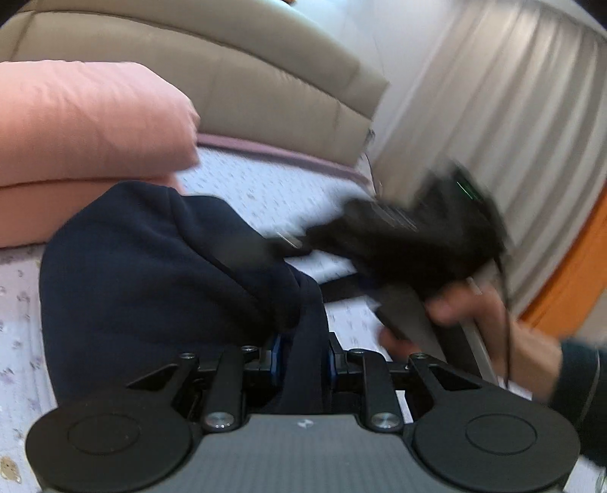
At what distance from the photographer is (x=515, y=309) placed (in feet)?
4.505

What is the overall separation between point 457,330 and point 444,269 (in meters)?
0.044

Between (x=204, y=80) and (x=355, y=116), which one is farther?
(x=355, y=116)

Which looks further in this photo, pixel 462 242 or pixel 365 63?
pixel 365 63

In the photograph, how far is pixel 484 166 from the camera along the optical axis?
54.98 inches

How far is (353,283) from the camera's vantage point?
212mm

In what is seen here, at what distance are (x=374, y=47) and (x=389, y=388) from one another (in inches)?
70.89

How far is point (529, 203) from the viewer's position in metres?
1.230

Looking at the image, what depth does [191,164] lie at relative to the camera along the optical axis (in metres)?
0.345

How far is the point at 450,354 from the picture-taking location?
171 millimetres

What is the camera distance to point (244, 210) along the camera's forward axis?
0.553 metres

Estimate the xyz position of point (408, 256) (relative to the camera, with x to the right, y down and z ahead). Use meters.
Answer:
(0.062, -0.005, 0.167)

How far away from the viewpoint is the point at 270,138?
103.8 centimetres

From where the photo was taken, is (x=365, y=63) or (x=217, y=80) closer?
(x=217, y=80)

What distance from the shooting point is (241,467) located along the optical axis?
0.043 metres

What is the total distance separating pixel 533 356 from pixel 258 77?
42.60 inches

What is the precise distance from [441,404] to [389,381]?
0.020 meters

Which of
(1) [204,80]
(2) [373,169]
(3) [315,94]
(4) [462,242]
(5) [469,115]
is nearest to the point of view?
(4) [462,242]

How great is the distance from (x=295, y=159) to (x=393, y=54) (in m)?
1.144

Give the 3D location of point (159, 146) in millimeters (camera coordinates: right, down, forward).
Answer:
(-183, -144, 288)

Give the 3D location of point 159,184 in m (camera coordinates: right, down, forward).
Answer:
(-0.201, -0.109, 0.332)

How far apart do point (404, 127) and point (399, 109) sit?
7.10 inches

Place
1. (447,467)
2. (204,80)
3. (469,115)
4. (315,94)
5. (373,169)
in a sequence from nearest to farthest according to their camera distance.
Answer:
(447,467) < (204,80) < (315,94) < (469,115) < (373,169)
